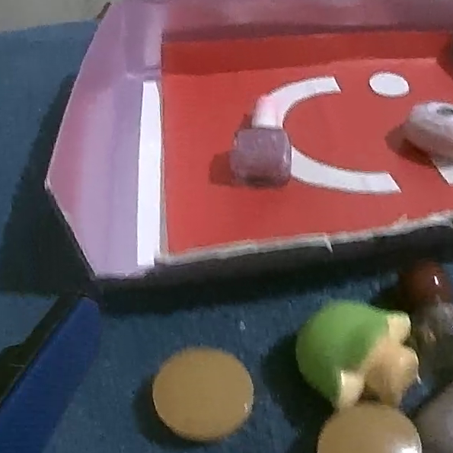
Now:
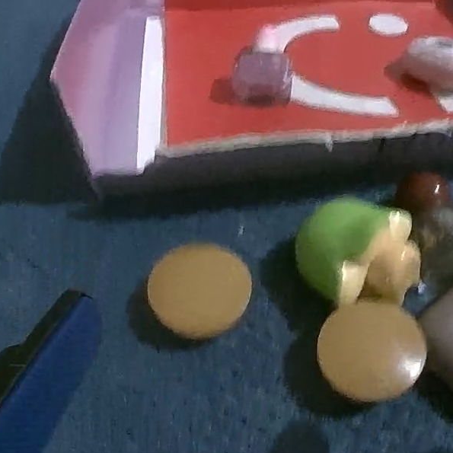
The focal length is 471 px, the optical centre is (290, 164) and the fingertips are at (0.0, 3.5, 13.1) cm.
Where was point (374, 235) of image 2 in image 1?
[372, 343]
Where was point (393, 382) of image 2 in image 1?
out of view
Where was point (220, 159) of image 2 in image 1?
[219, 263]
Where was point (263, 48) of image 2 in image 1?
[262, 122]
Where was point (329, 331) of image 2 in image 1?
[329, 432]
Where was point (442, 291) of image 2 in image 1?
[440, 386]
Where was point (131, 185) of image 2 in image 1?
[132, 284]
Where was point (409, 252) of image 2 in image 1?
[407, 356]
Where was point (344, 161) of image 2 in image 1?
[344, 255]
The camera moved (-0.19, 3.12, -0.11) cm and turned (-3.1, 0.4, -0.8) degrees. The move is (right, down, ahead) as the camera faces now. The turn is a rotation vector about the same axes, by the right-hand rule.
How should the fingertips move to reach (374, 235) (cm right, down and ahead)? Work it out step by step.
Match in image 1: (372, 343)
Lens distortion: too large to triangulate
Depth ≈ 16.6 cm
Right of the camera = (x − centre x) × depth / focal length = (374 − 290) × 16.6 / 471 = 3.0 cm
Down from the camera = (y − centre y) × depth / focal length = (235 − 164) × 16.6 / 471 = 2.5 cm
From the fingertips = (right, down, depth) − fingertips = (3.0, 2.5, 16.6) − (0.0, 3.5, 13.1) = (3.0, -1.0, 3.5) cm
Between the fingers? no
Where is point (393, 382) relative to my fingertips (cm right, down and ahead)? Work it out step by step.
Match in image 1: out of view, so can't triangulate
Depth ≈ 13.9 cm
Right of the camera ≈ 3.3 cm
Down from the camera ≈ 7.1 cm
From the fingertips = (right, down, depth) − fingertips = (3.3, 7.1, 13.9) − (0.0, 3.5, 13.1) = (3.3, 3.6, 0.8) cm
Between the fingers? no
